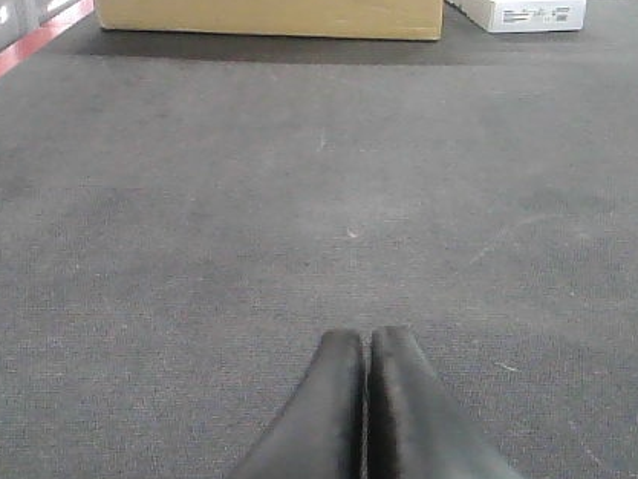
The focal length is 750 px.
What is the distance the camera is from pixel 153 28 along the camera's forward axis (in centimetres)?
99.7

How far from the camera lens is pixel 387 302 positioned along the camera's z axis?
43.8 centimetres

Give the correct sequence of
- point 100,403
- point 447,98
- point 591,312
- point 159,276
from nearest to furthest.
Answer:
point 100,403 → point 591,312 → point 159,276 → point 447,98

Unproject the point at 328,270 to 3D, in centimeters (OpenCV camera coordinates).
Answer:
(0.5, 1.9, 47.0)

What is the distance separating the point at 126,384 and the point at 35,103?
461 millimetres

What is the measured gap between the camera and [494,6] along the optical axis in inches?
39.80

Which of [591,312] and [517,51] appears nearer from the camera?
[591,312]

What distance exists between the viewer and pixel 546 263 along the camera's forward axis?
47.3 centimetres

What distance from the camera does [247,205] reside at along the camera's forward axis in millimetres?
549

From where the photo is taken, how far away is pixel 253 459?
8.7cm

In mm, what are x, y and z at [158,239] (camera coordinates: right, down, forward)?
(-106, 0, 505)

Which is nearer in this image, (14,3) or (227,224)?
(227,224)

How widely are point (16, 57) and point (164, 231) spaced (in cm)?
50.6

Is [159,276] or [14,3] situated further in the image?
[14,3]

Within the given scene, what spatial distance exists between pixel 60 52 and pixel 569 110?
0.596 m

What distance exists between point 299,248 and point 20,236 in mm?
183

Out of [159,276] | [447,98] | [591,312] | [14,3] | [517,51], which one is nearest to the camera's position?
[591,312]

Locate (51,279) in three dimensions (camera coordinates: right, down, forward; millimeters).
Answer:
(-159, 23, 464)

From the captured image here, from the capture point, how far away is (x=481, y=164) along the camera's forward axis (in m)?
0.616

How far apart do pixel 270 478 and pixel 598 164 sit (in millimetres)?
591

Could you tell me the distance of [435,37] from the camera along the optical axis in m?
0.976

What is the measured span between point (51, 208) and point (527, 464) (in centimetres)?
37.1

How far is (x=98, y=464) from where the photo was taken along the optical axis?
336 millimetres
